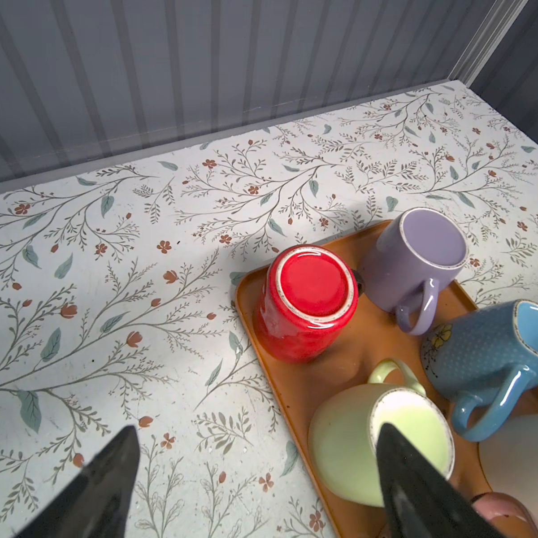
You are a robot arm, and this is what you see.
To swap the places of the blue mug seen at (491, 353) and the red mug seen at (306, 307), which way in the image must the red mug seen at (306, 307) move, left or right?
right

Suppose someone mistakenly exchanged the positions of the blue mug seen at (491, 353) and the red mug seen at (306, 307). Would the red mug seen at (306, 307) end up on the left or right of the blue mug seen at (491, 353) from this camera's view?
right

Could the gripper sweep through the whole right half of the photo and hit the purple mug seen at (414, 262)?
yes

